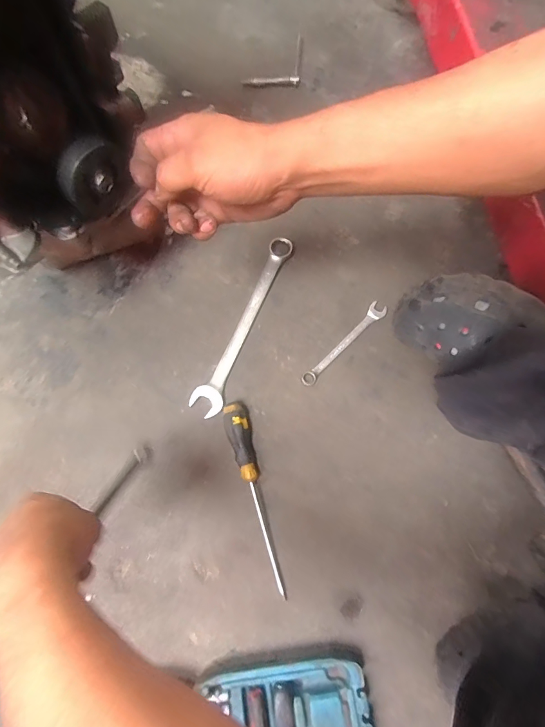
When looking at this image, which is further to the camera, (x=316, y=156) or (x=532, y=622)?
(x=532, y=622)

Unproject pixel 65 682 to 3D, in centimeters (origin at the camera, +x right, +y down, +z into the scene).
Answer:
(-9.8, 15.1, 18.4)

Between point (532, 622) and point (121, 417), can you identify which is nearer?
point (532, 622)

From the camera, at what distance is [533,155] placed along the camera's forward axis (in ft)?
0.778

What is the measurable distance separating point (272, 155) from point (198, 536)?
0.453 metres

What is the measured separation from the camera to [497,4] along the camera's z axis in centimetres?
46.1

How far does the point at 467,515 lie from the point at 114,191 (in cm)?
57.0

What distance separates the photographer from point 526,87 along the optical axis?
22.2cm

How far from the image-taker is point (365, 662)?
467mm

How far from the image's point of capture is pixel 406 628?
47.8 centimetres

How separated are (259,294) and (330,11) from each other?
22.40 inches

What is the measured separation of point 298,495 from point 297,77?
0.669 metres

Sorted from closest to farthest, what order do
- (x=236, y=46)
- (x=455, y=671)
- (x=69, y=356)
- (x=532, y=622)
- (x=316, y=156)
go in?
(x=316, y=156)
(x=532, y=622)
(x=455, y=671)
(x=69, y=356)
(x=236, y=46)

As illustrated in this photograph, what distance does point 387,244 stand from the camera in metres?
0.580

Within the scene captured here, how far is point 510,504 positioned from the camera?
507mm

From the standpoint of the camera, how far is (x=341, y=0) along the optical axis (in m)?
0.711

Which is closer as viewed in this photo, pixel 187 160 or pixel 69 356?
pixel 187 160

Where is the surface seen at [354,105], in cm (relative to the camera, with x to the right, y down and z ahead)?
(5.3, -16.8, 25.2)

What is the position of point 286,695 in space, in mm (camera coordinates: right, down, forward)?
(17, 381, 445)

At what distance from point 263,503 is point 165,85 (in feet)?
2.272

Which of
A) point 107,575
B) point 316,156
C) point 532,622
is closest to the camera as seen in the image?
point 316,156

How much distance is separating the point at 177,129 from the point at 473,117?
19.9 cm

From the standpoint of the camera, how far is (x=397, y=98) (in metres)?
0.246
